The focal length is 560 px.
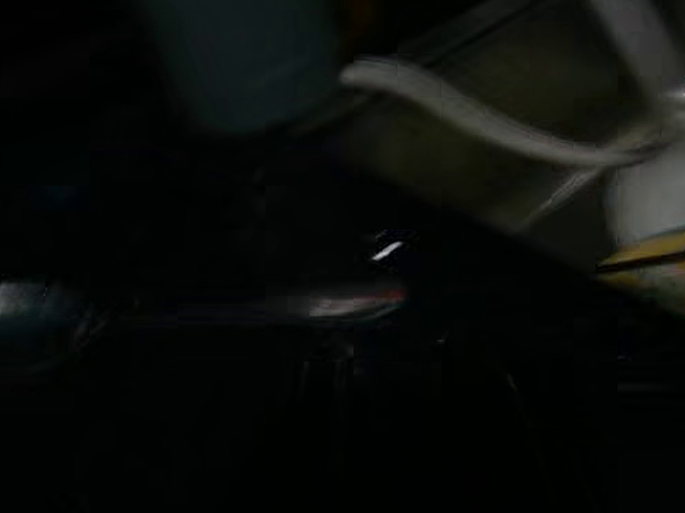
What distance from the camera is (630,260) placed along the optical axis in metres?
0.457

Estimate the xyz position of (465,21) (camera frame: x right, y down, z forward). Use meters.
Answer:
(0.100, -0.192, 0.448)

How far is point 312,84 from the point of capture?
356mm

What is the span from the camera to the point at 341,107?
0.395 meters

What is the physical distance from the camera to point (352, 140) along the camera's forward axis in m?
0.407

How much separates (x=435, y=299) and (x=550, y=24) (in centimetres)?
42.5

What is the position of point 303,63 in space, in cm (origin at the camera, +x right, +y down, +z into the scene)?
(-2.5, -12.0, 34.5)

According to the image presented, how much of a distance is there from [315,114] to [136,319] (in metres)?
0.245

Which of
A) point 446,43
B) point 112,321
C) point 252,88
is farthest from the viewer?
point 446,43

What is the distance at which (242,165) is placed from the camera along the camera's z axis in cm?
32.8

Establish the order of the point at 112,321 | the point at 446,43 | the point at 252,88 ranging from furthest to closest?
the point at 446,43 → the point at 252,88 → the point at 112,321

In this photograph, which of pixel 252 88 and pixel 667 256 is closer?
pixel 252 88

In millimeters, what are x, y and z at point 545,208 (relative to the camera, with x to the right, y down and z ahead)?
(196, -47, 533)

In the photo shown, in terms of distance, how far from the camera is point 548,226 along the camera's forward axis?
0.524 meters

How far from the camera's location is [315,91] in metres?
0.360

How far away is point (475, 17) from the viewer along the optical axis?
45.0 cm

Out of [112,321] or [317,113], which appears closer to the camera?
[112,321]

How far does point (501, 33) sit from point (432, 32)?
0.213ft

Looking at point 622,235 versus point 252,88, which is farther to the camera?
point 622,235

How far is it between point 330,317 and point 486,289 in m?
0.041

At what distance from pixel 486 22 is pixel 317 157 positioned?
0.765 ft

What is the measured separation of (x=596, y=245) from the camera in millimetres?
498

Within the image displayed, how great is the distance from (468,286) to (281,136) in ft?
0.766
